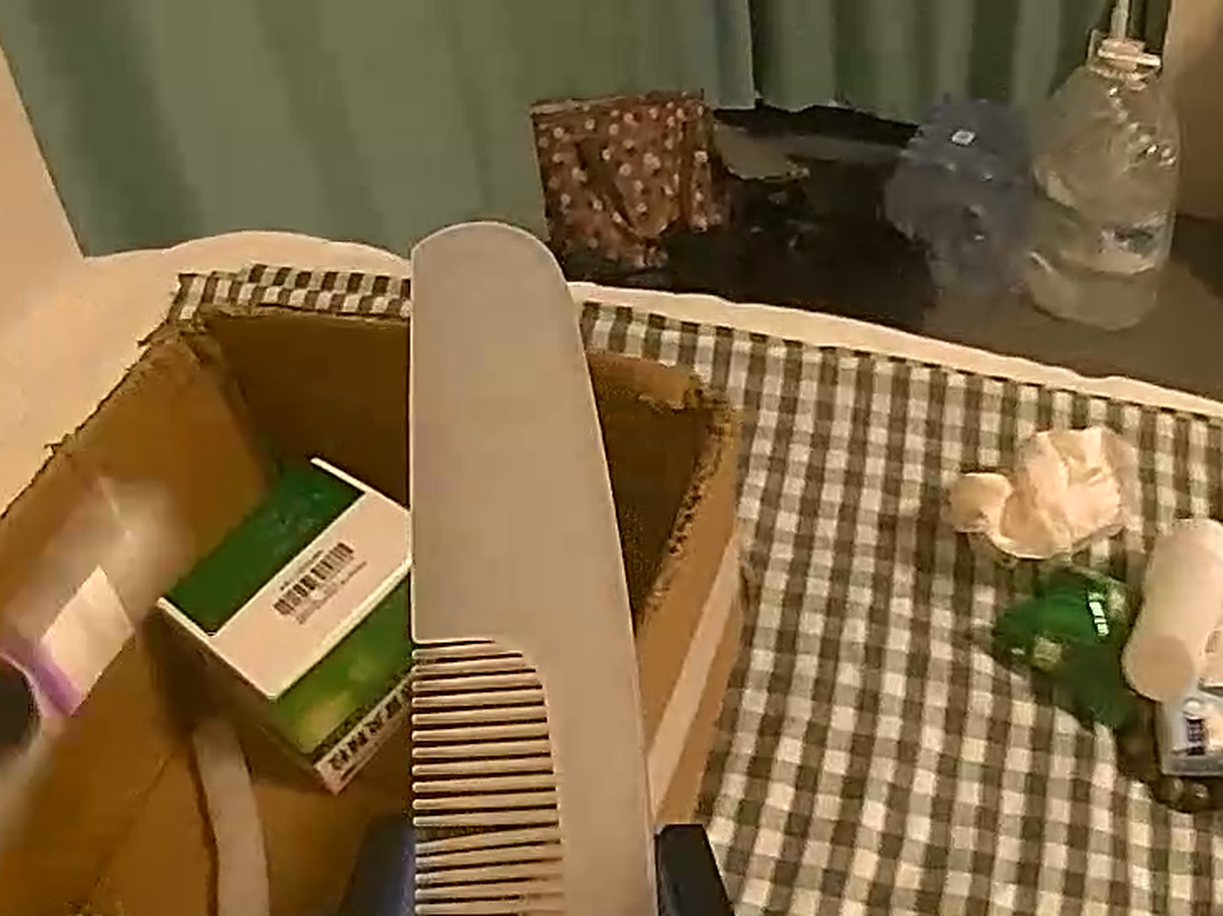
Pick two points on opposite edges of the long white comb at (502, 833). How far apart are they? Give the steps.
True span ≈ 2.6 cm
Edge pixels: (414, 838), (652, 826)
Span in the image = √((652 − 414)² + (838 − 826)²) = 238 px
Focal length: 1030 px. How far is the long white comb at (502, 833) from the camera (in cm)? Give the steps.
Distance from the camera = focal length × true span ÷ span in the image = 1030 × 2.6 ÷ 238 = 11.3 cm
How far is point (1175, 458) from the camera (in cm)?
43.2
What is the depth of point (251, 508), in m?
0.438
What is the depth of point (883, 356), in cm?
50.1
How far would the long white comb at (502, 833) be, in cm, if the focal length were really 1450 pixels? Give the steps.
Distance from the camera = focal length × true span ÷ span in the image = 1450 × 2.6 ÷ 238 = 15.8 cm
